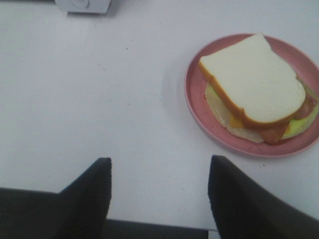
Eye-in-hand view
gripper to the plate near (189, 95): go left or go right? Right.
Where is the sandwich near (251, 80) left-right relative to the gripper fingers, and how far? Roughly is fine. Right by 13 cm.
